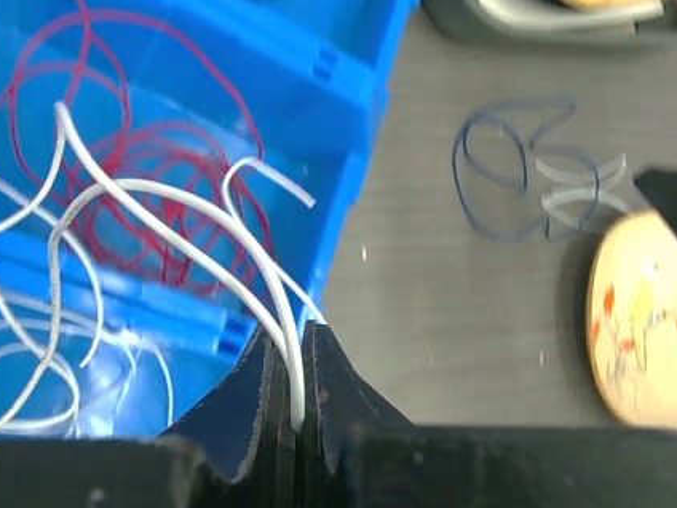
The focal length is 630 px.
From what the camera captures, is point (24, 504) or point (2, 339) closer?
point (24, 504)

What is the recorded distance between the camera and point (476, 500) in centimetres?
3.2

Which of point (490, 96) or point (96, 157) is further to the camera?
point (490, 96)

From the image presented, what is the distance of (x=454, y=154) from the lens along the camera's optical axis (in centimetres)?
50.9

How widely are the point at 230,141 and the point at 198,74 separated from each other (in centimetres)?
6.5

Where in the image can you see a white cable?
(173, 230)

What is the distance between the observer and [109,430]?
1.192 feet

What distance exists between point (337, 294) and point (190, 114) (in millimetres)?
159

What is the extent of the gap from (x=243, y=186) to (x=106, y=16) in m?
0.14

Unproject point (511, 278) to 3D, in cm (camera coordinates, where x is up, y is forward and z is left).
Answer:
(-2.0, 52.3, -14.2)

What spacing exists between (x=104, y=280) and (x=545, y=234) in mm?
393

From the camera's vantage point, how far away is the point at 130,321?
0.898ft

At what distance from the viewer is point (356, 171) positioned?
15.78 inches

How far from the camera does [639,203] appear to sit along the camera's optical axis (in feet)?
1.98

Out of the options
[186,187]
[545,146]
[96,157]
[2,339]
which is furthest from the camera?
[545,146]

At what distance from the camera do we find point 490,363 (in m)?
0.50

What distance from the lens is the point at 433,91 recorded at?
506mm

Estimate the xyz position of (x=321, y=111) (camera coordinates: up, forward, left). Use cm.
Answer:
(8.2, 36.1, 1.0)
